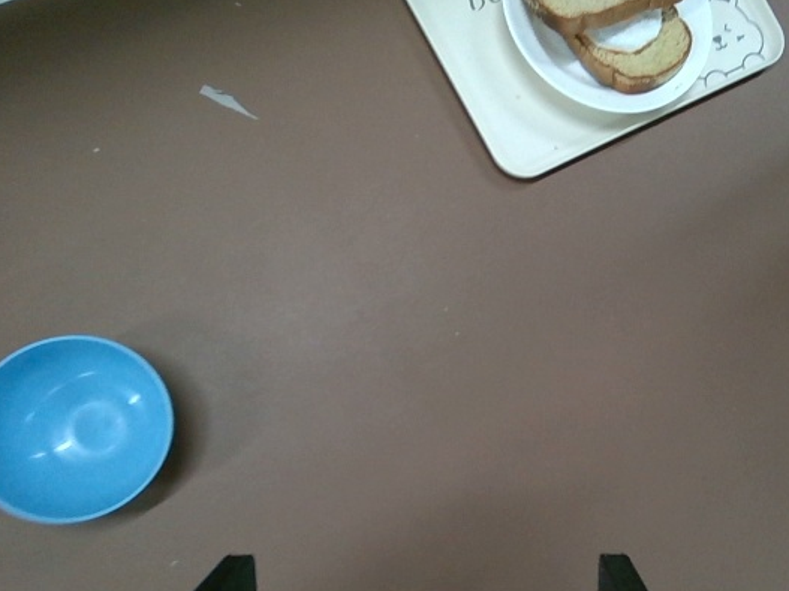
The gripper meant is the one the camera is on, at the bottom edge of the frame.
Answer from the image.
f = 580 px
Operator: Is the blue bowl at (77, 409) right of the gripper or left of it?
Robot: left
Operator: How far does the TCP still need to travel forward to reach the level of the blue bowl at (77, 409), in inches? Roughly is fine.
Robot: 11
